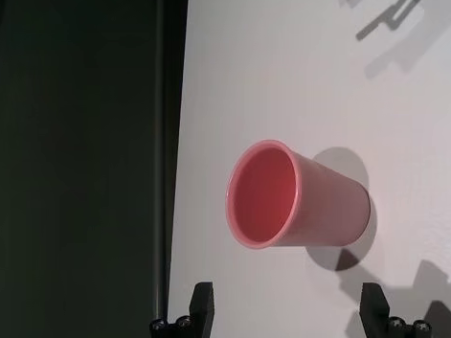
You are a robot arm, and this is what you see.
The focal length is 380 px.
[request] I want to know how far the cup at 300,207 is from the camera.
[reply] 20.8cm.
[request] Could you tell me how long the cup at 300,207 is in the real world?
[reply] 10.1cm.
